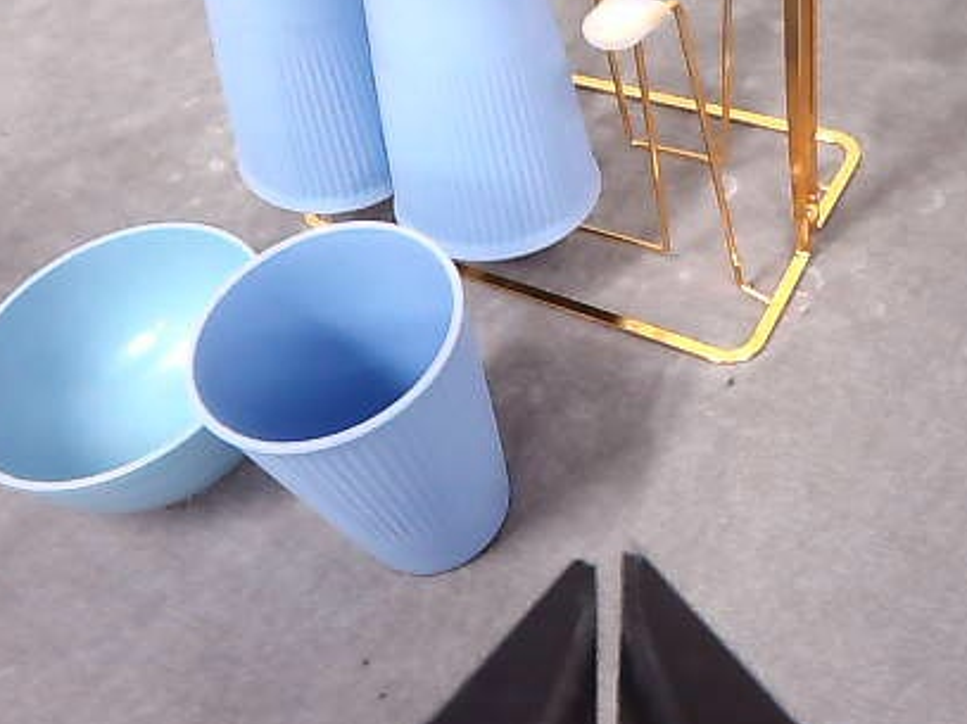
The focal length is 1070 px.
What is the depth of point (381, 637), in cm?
36.4
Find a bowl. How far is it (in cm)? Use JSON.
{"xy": [93, 369], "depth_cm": 43.4}
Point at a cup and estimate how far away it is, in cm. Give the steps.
Position in the image: (359, 395)
Edges: (241, 274), (509, 482)
Size in the image = √((509 - 241)² + (482 - 274)²) = 339 px
True size ≈ 11.3 cm
Distance from the camera = focal length × true size / size in the image = 1070 × 11.3 / 339 = 35.7 cm
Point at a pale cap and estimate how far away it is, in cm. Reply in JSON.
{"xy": [621, 17], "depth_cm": 31.1}
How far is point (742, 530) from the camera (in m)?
0.363
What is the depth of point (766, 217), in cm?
44.8
